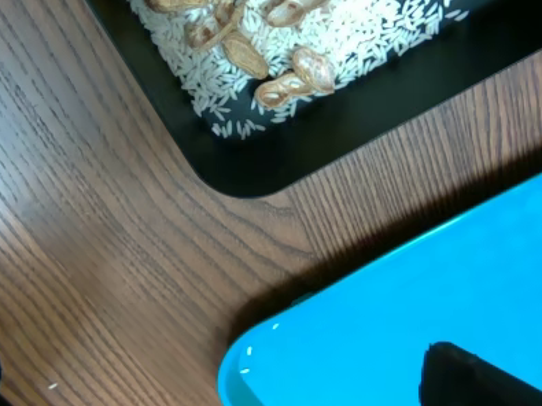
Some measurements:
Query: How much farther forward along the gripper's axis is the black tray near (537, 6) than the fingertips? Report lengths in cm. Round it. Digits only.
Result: 12
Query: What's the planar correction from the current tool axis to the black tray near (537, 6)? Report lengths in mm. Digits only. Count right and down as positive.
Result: 127, -65
